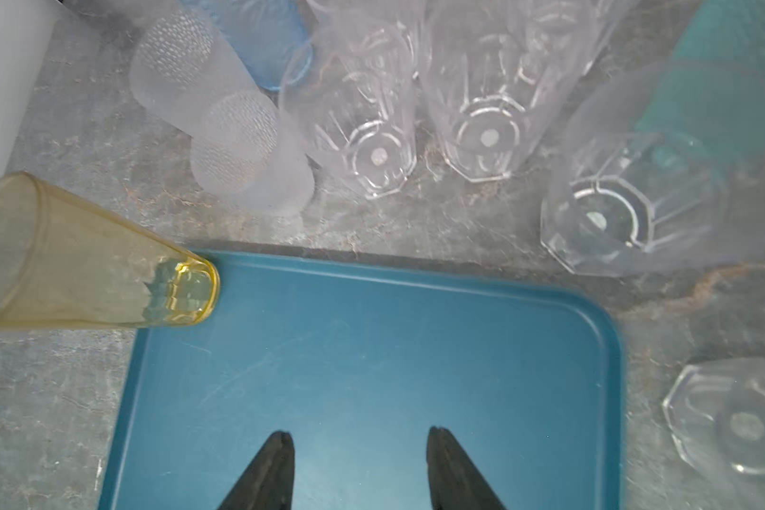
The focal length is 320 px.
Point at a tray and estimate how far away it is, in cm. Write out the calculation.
Pixel: (344, 354)
Endpoints: (122, 401), (623, 401)
Size in pixels = 623 - 122 = 501 px
True size ≈ 39.0 cm
Depth = focal length × true size / size in pixels = 320 × 39.0 / 501 = 24.9 cm
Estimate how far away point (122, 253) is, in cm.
20.3
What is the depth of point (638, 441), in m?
0.186
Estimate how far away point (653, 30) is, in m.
0.223
